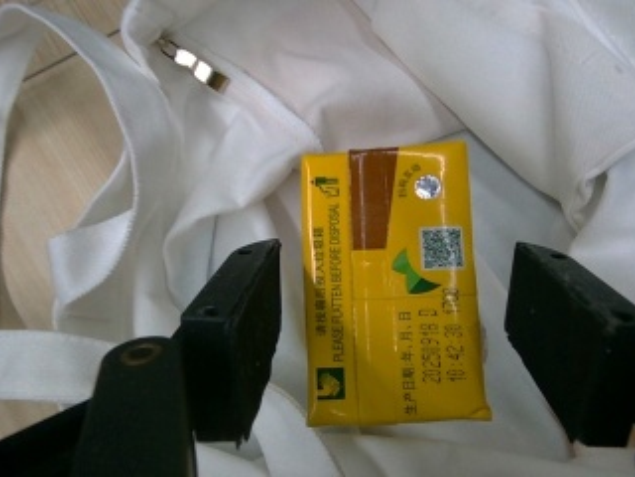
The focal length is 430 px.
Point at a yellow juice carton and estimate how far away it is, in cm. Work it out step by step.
Pixel: (389, 273)
Edge pixels: (385, 150), (400, 422)
Apparent span = sqrt((400 - 385)**2 + (422 - 150)**2) = 272 px
Actual span ~ 6.1 cm
Depth = focal length * actual span / apparent span = 430 * 6.1 / 272 = 9.6 cm
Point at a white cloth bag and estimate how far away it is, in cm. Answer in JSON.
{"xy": [626, 136], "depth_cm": 15.6}
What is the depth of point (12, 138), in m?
0.22
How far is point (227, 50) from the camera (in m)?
0.20
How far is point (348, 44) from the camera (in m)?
0.22
